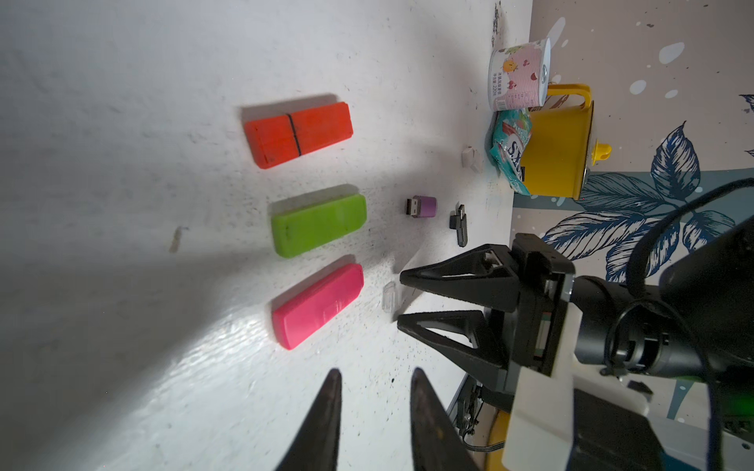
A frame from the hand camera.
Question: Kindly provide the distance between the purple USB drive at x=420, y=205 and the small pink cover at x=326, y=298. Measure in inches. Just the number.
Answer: 4.4

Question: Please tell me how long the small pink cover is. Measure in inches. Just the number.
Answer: 2.2

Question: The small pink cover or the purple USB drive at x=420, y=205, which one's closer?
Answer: small pink cover

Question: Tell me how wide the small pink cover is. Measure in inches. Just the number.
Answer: 0.8

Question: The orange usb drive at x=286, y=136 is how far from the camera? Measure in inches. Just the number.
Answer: 4.2

